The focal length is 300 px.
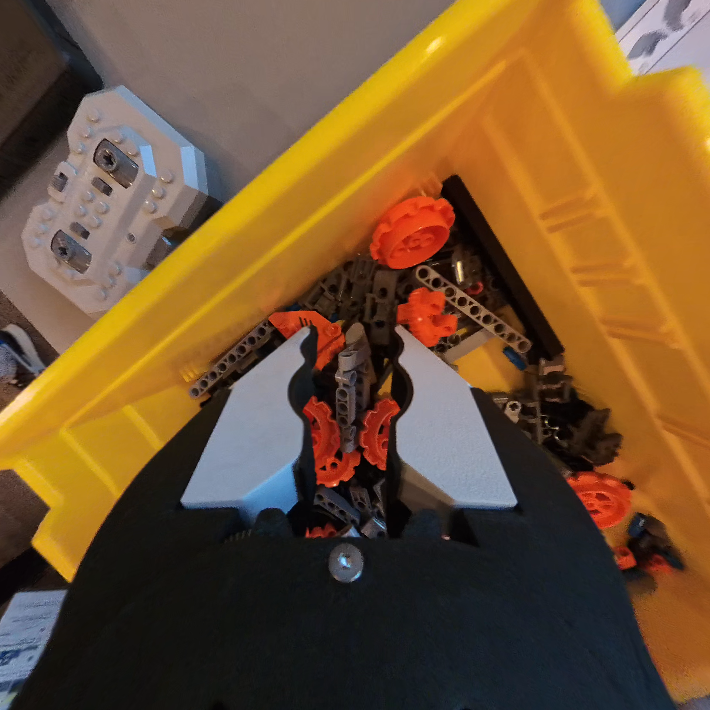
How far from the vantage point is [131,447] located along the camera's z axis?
137 mm

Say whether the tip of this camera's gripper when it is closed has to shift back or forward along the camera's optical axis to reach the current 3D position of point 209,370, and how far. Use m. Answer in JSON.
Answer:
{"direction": "forward", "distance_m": 0.019}

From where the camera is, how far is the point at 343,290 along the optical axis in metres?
0.154

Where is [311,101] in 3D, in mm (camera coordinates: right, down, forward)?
(-22, -129, 152)

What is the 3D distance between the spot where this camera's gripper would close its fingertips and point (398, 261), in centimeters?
3.9

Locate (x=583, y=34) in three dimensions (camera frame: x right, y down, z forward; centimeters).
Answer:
(4.9, -6.9, 6.4)

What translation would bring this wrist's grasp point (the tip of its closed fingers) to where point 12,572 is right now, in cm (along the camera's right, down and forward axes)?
(-96.0, 62.5, 68.4)

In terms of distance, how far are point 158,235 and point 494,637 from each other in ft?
0.605

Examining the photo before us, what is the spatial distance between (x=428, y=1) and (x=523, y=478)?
204 mm

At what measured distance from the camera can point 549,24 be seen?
0.068 m

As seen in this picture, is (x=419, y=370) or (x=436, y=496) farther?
(x=419, y=370)

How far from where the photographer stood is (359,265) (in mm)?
145

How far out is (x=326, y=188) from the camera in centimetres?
8.1

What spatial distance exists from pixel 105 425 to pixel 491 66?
7.48 inches

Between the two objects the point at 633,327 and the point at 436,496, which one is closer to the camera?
the point at 436,496

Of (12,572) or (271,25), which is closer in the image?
(271,25)

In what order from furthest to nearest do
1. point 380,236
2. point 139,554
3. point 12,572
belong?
point 12,572 → point 380,236 → point 139,554

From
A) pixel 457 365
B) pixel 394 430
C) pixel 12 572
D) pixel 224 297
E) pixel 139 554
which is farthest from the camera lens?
pixel 12 572

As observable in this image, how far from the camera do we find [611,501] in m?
0.162

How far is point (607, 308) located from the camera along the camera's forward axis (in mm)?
107

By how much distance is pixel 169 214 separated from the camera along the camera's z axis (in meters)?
0.139

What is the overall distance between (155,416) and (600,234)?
201 millimetres

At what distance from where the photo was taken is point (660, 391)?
4.35 inches

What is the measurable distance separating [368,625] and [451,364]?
141 mm

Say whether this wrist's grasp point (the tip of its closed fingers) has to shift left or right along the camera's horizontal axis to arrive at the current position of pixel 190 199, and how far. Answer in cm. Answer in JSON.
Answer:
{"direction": "left", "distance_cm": 7.7}

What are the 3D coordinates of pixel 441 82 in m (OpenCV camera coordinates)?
(0.020, -0.063, 0.069)

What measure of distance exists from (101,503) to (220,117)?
190 mm
